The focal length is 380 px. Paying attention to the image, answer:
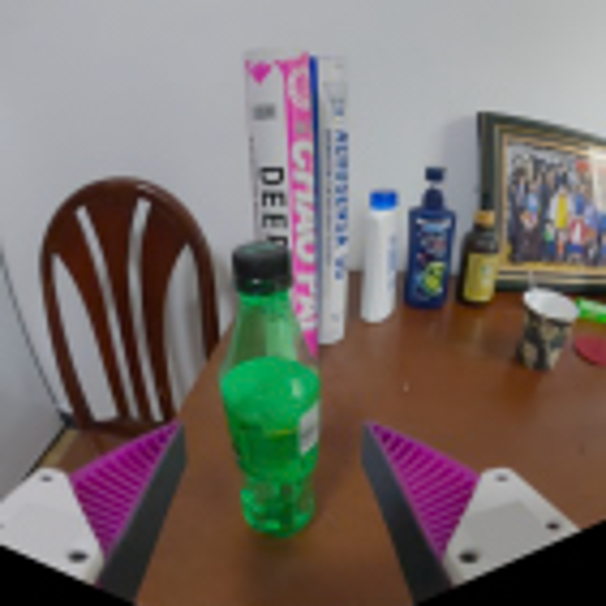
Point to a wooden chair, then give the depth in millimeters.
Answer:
(122,290), 725 millimeters

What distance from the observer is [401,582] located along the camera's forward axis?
0.23m

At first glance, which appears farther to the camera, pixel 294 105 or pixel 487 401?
pixel 487 401

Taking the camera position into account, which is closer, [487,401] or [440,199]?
[487,401]

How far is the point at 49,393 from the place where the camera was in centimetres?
121.8

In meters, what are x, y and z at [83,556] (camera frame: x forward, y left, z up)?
(0.060, 0.049, -0.060)

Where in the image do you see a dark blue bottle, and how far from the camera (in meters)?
[431,242], 0.585 meters

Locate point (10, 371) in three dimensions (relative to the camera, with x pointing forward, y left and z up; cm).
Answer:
(101.4, 102.4, -26.0)

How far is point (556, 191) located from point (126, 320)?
3.142 ft

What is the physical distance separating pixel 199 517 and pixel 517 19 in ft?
3.28

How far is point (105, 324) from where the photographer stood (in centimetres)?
74.8

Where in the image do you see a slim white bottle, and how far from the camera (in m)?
(380, 255), 0.565 m

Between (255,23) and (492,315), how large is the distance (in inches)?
28.75

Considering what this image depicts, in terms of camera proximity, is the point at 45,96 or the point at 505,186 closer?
the point at 505,186

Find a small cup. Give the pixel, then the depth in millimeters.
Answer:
(552, 328), 428 millimeters

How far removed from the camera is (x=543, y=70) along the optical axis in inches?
22.03

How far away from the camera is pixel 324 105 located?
0.41 meters

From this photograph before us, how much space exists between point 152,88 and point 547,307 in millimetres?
883

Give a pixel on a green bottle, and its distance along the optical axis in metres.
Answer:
[268, 419], 0.209 metres

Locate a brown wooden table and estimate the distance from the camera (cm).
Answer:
(440, 388), 45.7 cm

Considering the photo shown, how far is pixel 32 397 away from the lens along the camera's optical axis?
1115mm

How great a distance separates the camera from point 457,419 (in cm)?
40.7

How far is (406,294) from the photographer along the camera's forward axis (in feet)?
2.15
